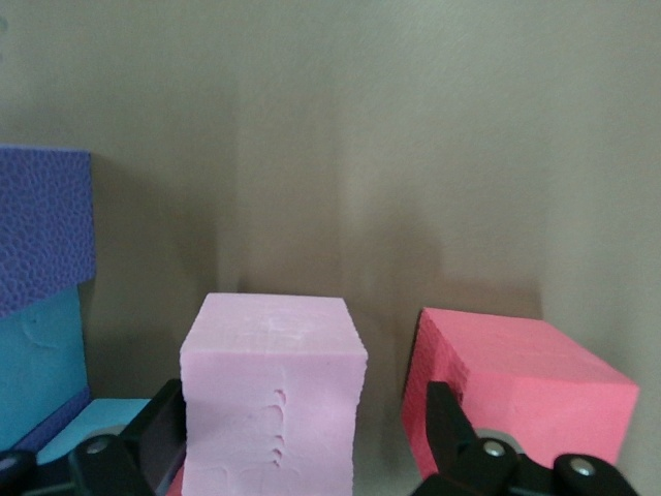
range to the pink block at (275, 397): 5.1 inches
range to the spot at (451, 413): 4.9 inches
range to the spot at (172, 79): 6.9 inches
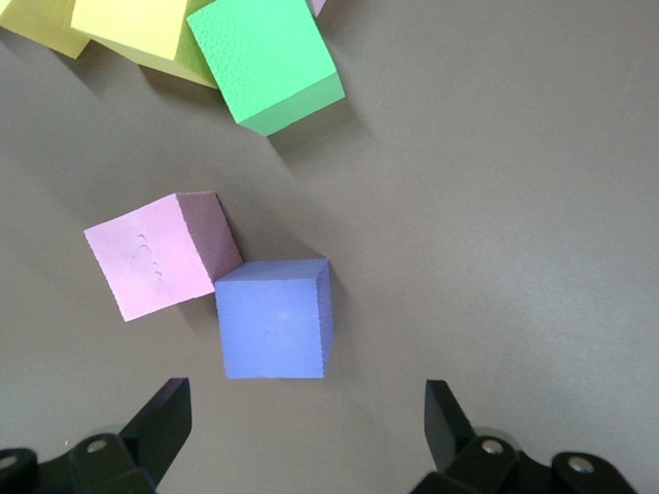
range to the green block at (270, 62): 8.1 inches
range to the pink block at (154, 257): 9.1 inches
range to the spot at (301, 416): 12.0 inches
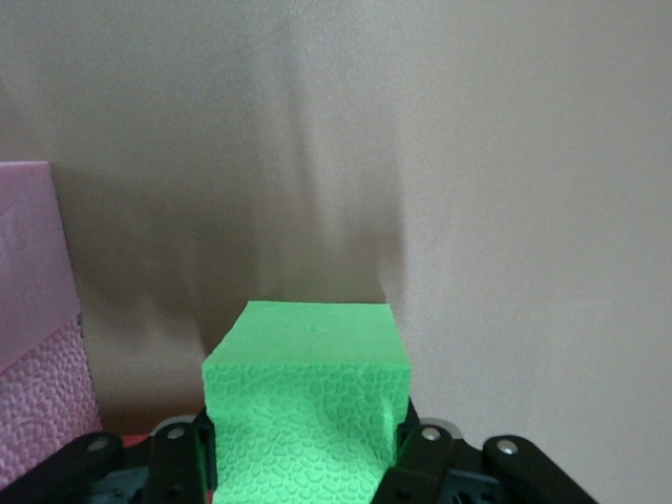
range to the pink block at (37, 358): 5.4 inches
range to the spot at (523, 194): 6.7 inches
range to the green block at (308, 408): 4.7 inches
